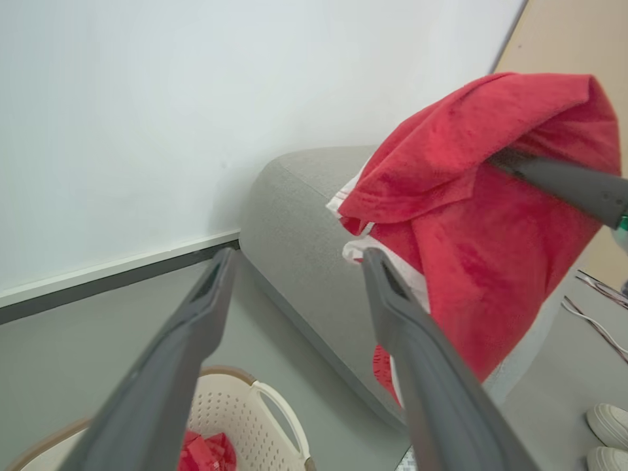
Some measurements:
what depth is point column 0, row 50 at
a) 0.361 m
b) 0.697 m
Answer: a)
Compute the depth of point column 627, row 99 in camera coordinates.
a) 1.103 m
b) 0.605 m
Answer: a)
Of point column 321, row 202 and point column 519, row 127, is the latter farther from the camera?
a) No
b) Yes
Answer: a)
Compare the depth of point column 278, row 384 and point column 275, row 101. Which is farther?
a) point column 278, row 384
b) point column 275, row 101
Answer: b)
